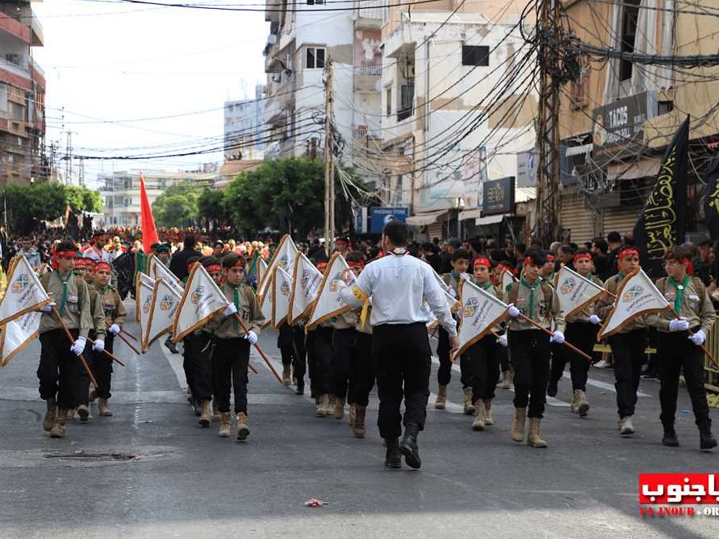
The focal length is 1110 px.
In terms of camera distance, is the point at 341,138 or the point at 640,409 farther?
the point at 341,138

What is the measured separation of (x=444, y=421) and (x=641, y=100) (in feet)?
43.2

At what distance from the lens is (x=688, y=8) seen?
71.8 feet

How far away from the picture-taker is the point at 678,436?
422 inches

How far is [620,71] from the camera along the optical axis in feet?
84.8

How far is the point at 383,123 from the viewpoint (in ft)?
173

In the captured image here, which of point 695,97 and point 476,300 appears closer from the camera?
point 476,300

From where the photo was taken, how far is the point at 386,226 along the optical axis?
868 centimetres

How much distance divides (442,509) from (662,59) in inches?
446

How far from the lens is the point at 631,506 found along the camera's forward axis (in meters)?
7.36

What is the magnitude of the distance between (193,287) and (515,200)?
70.6 feet

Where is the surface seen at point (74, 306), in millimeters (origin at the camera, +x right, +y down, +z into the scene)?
(-2745, 360, 10684)

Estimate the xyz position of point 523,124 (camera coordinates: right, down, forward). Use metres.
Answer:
(6.90, -6.12, 46.80)

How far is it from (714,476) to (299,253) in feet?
20.5

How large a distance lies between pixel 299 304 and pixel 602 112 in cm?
1350

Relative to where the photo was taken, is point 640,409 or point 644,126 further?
point 644,126

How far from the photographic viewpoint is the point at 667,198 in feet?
50.3

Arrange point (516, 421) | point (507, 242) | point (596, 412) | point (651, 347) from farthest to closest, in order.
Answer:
point (507, 242) → point (651, 347) → point (596, 412) → point (516, 421)

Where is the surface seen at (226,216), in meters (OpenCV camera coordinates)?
(-9.23, -3.66, 76.94)

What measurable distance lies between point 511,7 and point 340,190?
37.8ft

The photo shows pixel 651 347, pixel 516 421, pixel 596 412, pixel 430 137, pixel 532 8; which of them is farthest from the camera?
pixel 430 137

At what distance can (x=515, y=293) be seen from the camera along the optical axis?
34.5 feet

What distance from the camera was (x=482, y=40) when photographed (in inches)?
1885
